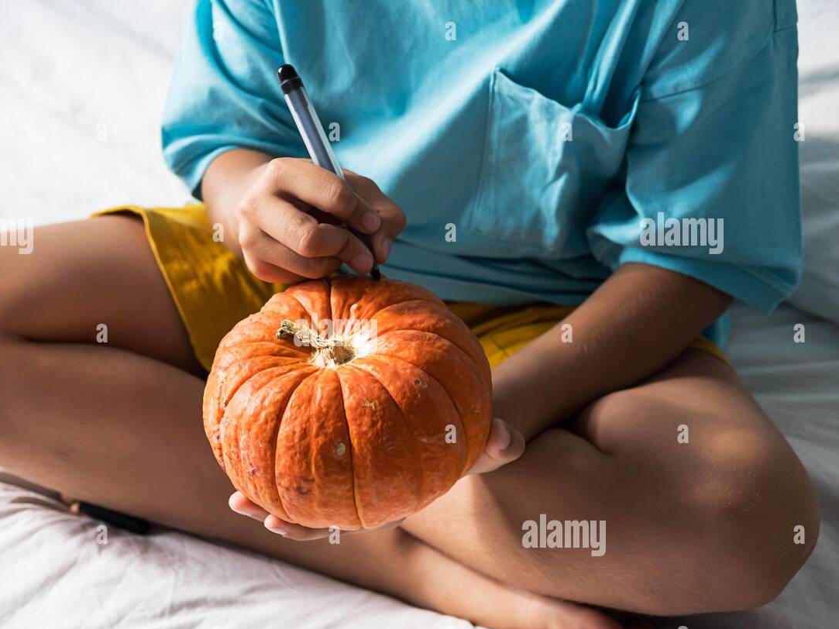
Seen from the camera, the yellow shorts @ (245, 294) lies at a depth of 0.807 metres.
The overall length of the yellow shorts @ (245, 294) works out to 0.360 metres.
